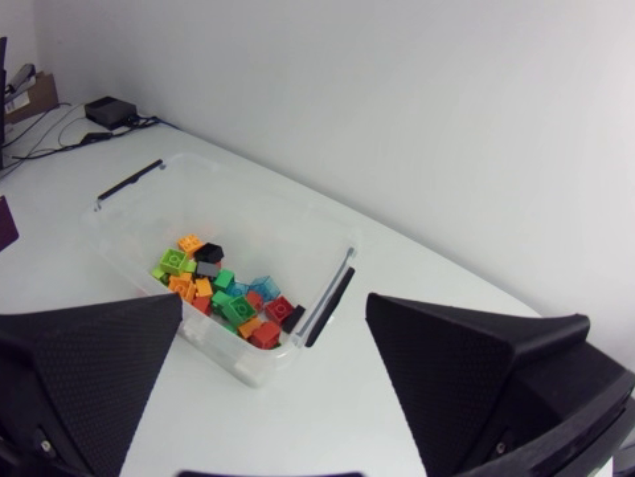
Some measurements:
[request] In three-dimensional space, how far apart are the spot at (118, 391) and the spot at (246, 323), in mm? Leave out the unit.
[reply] 331
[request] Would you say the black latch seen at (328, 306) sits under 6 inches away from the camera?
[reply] No
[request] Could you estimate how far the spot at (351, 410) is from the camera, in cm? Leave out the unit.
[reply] 34
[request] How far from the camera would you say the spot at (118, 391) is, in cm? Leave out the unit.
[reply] 6
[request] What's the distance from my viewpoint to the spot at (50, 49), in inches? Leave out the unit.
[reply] 42
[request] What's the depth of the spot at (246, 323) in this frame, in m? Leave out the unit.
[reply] 0.38
